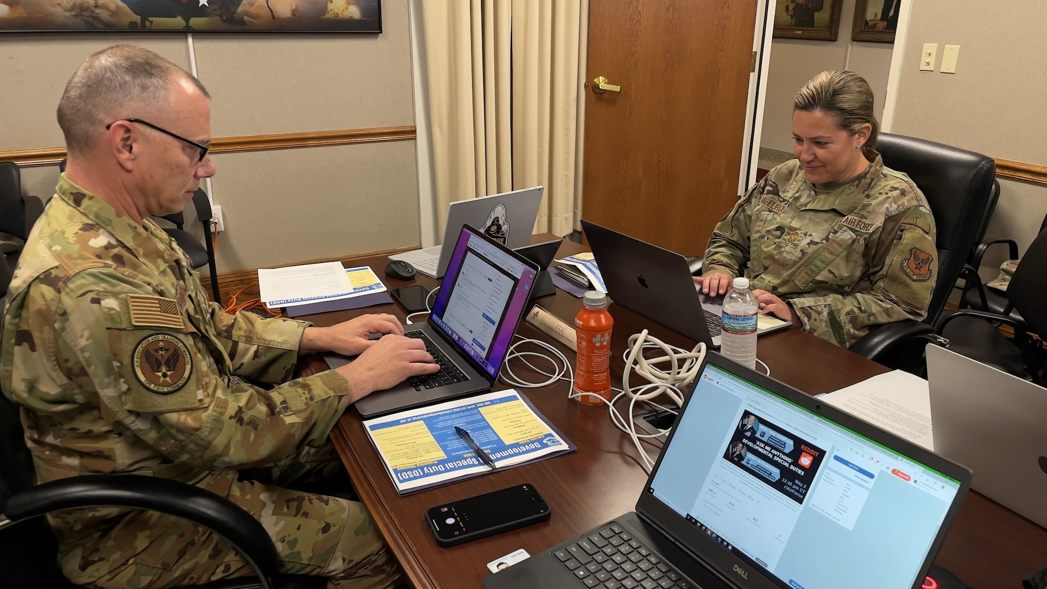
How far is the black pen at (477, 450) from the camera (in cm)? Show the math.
Edge pixels: (455, 425), (495, 468)
Real span across the line of sight ≈ 9.3 cm
Apparent span = √((495 - 455)² + (468 - 425)²) = 59 px
Focal length ≈ 720 px
Depth = focal length · real span / apparent span = 720 · 9.3 / 59 = 113.5 cm
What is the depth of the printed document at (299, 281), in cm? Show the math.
Edge pixels: (259, 289), (349, 280)
Real span across the line of sight ≈ 24.0 cm
Apparent span = √((349 - 259)² + (289 - 280)²) = 90 px
Depth = focal length · real span / apparent span = 720 · 24.0 / 90 = 192.0 cm
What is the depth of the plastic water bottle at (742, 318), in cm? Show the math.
Edge pixels: (742, 277), (737, 363)
Real span across the line of sight ≈ 16.0 cm
Apparent span = √((742 - 737)² + (363 - 277)²) = 86 px
Depth = focal length · real span / apparent span = 720 · 16.0 / 86 = 134.0 cm
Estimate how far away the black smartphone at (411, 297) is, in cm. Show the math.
Edge pixels: (390, 293), (428, 293)
Real span across the line of sight ≈ 9.6 cm
Apparent span = 428 - 390 = 38 px
Depth = focal length · real span / apparent span = 720 · 9.6 / 38 = 181.9 cm
